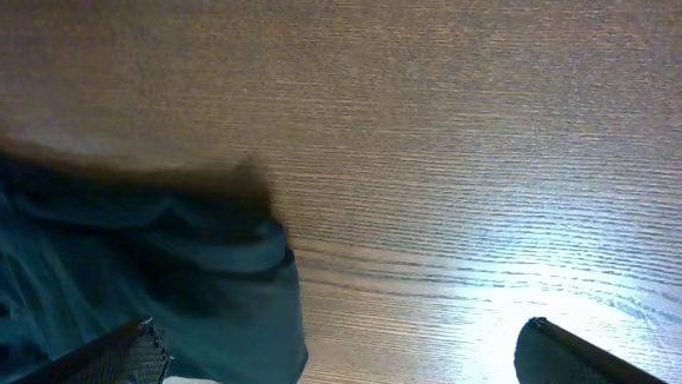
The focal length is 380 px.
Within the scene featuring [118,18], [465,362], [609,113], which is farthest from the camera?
[465,362]

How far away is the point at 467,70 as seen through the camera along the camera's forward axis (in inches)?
6.97

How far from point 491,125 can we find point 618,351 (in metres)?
0.149

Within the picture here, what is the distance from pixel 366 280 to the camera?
22.0 centimetres

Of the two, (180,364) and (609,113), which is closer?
(609,113)

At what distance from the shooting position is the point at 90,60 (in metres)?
0.204

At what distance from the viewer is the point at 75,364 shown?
2.60 inches

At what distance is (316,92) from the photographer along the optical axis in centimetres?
19.1

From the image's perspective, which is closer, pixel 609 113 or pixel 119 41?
pixel 609 113

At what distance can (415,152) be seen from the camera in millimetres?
193

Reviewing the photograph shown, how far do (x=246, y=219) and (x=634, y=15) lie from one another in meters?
0.201

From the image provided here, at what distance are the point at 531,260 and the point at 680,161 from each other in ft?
0.260

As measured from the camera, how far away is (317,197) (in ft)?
0.684

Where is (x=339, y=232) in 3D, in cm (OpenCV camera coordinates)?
(-0.1, 2.3, 21.3)

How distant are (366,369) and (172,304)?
12.6 centimetres

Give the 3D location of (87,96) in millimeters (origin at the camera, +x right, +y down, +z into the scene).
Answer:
(-141, -53, 211)

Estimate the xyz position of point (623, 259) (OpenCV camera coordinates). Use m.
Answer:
(0.145, 0.035, 0.194)

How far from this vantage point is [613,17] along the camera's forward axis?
0.531ft

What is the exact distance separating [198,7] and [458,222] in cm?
16.9

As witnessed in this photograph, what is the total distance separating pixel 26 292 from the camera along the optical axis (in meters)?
0.222

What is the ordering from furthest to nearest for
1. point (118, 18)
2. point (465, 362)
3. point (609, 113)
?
point (465, 362), point (118, 18), point (609, 113)

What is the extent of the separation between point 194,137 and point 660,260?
0.250 m

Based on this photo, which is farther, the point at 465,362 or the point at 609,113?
the point at 465,362
